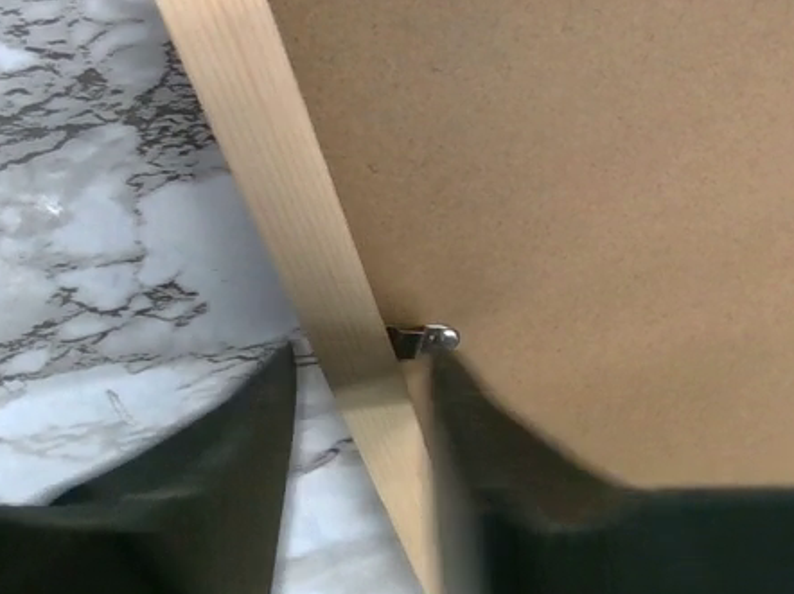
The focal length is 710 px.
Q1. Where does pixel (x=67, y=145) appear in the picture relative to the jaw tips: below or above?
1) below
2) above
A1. 2)

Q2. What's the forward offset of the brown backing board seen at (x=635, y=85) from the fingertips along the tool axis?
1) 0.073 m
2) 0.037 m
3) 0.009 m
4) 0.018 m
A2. 2)

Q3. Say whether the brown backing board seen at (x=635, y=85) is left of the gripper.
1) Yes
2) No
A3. 2)

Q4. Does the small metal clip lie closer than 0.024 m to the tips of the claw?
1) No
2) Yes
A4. 2)

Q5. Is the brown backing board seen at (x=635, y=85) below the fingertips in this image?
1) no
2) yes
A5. 1)

